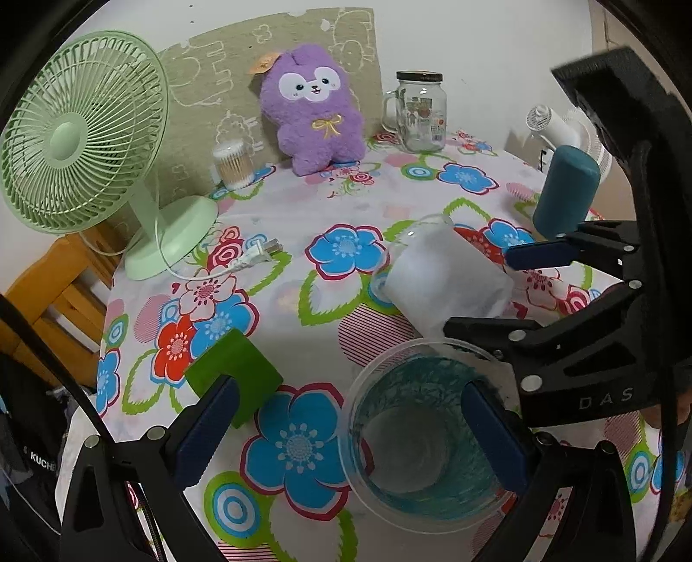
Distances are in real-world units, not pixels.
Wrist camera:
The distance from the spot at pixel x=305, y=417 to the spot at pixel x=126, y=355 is 8.5 inches.
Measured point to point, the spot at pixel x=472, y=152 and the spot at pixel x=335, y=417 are 18.0 inches apart.
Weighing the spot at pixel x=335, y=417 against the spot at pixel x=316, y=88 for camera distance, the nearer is the spot at pixel x=335, y=417.
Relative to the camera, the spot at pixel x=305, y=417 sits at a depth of 6.3 inches.
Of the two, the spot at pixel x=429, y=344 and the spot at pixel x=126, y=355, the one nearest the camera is the spot at pixel x=429, y=344.
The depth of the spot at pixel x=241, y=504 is 4.9 inches.
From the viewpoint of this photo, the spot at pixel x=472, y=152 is 14.7 inches away.
